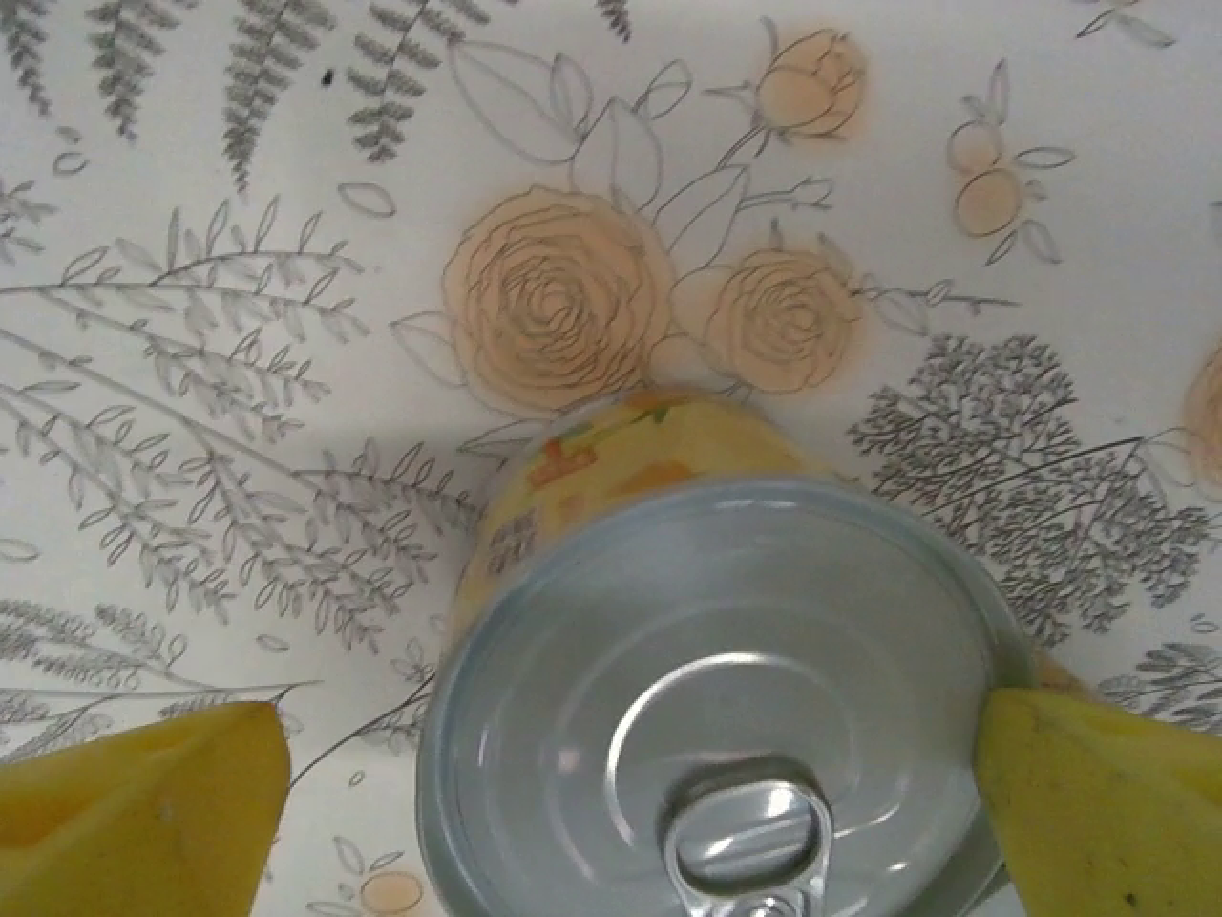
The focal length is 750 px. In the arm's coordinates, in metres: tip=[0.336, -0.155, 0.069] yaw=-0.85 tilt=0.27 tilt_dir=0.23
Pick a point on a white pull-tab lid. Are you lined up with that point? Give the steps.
White pull-tab lid: at (749, 830)
Where the gripper would land: (631, 731)
Error right in the image ≈ 0.013 m
Error up in the image ≈ -0.010 m
Image right, in the arm's axes = (cos(yaw), sin(yaw)) = (cos(-0.85), sin(-0.85)) = (0.660, -0.751)
Image up, in the arm's axes = (-sin(yaw), cos(yaw)) = (0.751, 0.660)
Move = error right · image right + error up · image up = 0.013 · (0.660, -0.751) + (-0.010) · (0.751, 0.660) = (0.001, -0.016) m
Target = tip + move = (0.336, -0.155) + (0.001, -0.016) = (0.337, -0.171) m
Distance to move = √(0.001² + (-0.016)²) = 0.016 m
Lined up (within 0.02 m)? 0.016 < 0.02, so yes
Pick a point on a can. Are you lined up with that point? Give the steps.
Can: at (718, 673)
Where the gripper would land: (631, 731)
Error right in the image ≈ 0.009 m
Error up in the image ≈ 0.012 m
Image right, in the arm's axes = (cos(yaw), sin(yaw)) = (cos(-0.85), sin(-0.85)) = (0.660, -0.751)
Image up, in the arm's axes = (-sin(yaw), cos(yaw)) = (0.751, 0.660)
Move = error right · image right + error up · image up = 0.009 · (0.660, -0.751) + 0.012 · (0.751, 0.660) = (0.015, 0.001) m
Target = tip + move = (0.336, -0.155) + (0.015, 0.001) = (0.351, -0.154) m
Distance to move = √(0.015² + 0.001²) = 0.015 m
Lined up (within 0.02 m)? 0.015 < 0.02, so yes
